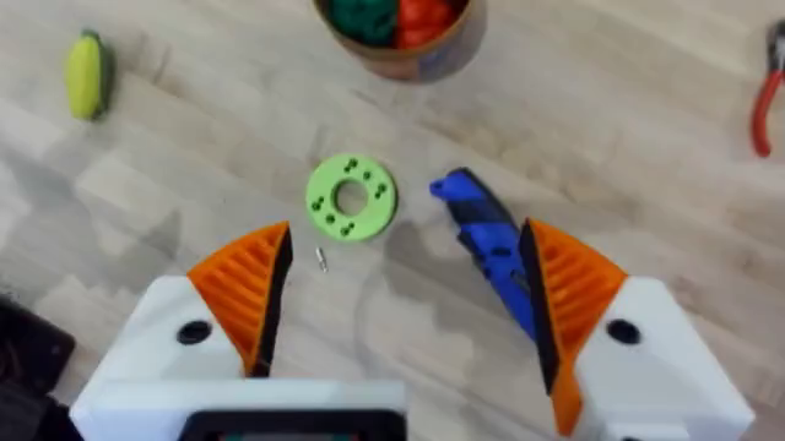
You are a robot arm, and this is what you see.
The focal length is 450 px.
Query: What is the real-world size of the yellow vegetable at its longest? In m, please. No need to be exact. Reply in plain English.
Result: The true length of the yellow vegetable, not its pixel size, is 0.09 m.
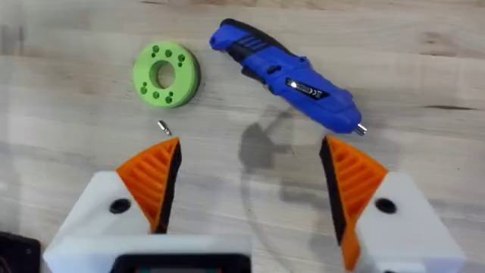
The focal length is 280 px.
Query: What is the real-world size of the screwdriver at its longest? In m, please. No need to be exact. Reply in plain English.
Result: The true length of the screwdriver, not its pixel size, is 0.20 m.
